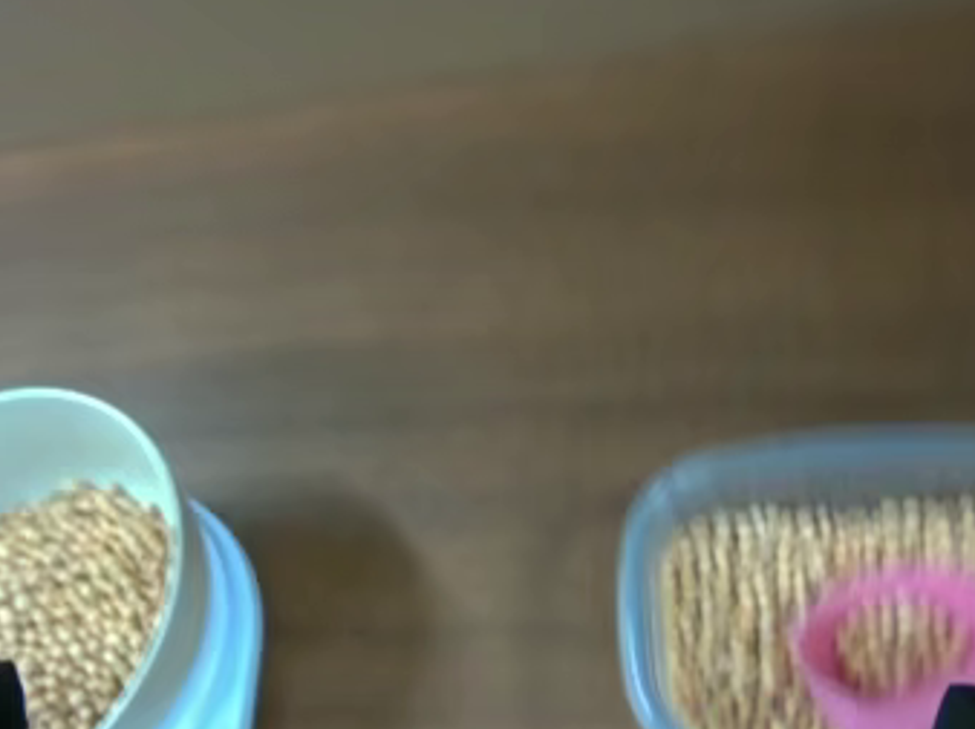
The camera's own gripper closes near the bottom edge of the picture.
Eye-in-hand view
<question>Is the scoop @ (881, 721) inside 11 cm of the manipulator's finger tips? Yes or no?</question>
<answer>no</answer>
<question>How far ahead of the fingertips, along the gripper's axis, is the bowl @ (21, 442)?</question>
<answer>28 cm</answer>
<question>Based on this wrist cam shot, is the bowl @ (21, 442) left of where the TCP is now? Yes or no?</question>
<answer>yes</answer>
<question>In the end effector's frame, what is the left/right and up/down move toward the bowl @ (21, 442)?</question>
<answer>left 20 cm and down 12 cm</answer>
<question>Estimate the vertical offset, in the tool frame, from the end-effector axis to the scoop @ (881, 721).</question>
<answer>down 14 cm</answer>
